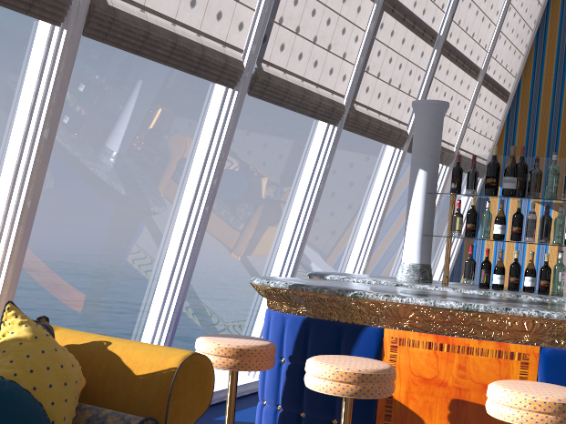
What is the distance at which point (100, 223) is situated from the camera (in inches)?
972

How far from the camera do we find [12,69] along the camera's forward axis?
2346 cm

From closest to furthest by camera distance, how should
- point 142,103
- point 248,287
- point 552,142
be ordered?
point 552,142 → point 142,103 → point 248,287

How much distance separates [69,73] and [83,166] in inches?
834

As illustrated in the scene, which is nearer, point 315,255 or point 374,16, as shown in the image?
point 374,16

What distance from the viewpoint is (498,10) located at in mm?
8733

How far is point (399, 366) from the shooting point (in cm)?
380

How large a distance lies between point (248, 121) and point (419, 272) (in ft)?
74.3

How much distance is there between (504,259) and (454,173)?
609mm

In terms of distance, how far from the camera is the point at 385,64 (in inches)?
266

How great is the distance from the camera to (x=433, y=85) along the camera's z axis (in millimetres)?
7830

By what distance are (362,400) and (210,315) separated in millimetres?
23760

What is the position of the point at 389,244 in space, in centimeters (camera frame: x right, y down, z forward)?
(406, 125, 3102)

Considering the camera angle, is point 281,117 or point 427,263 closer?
point 427,263

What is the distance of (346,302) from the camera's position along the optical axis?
3.87 metres

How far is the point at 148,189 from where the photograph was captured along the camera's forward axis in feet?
83.6

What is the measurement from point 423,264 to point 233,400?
5.77 feet

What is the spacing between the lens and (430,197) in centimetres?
509

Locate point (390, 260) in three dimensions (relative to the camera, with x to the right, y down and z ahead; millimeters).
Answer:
(4124, 1885, 31203)

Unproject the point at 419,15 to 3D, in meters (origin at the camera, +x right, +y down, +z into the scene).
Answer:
(1.15, -1.66, 7.04)

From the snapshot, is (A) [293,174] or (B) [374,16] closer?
(B) [374,16]

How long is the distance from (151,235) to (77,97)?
4.80m

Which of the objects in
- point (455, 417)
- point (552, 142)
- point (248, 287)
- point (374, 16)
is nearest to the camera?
point (455, 417)
